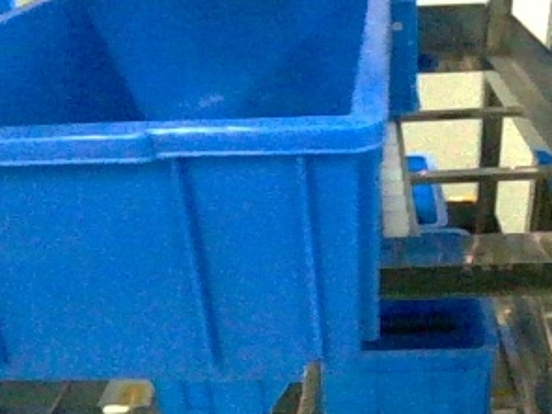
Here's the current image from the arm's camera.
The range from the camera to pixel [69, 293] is 45.0 cm.
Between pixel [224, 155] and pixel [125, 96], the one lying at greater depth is pixel [125, 96].
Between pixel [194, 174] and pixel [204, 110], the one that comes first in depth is pixel [194, 174].
